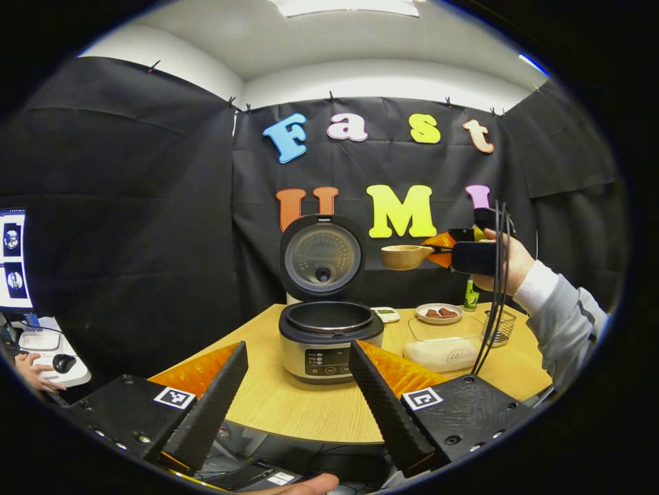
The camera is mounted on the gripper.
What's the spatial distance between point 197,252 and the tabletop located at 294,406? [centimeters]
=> approx. 88.2 cm
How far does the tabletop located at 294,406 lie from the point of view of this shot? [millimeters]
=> approx. 303 mm
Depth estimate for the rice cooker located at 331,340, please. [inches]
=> approx. 14.3 in
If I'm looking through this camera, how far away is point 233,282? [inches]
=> approx. 43.0 in
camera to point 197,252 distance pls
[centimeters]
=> approx. 90.2 cm
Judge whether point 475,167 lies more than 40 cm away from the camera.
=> yes
